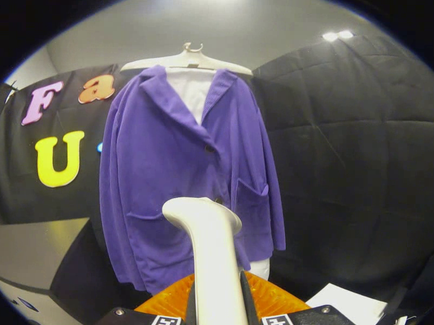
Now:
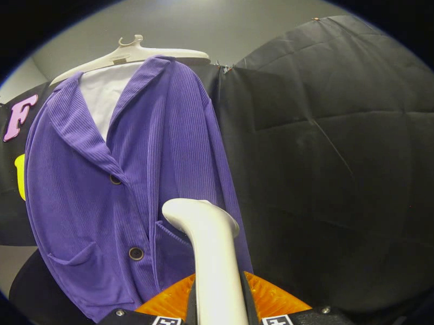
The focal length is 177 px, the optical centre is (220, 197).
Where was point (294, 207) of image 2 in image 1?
[299, 192]
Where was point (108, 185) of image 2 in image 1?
[203, 153]
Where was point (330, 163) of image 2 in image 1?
[328, 157]
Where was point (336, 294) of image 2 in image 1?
[336, 264]
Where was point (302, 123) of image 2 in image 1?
[307, 127]
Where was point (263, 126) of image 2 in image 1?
[274, 128]
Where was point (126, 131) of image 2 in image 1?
[214, 121]
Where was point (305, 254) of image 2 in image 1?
[308, 230]
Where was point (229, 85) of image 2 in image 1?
hidden
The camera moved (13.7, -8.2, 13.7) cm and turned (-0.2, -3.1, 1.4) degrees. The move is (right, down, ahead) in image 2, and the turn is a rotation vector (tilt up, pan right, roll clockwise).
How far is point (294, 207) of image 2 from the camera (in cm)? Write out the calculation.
In image 1: (299, 192)
Lens distortion: too large to triangulate
Depth ≈ 61.2 cm
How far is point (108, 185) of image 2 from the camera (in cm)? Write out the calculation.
In image 1: (203, 153)
Lens distortion: too large to triangulate
Depth ≈ 20.9 cm
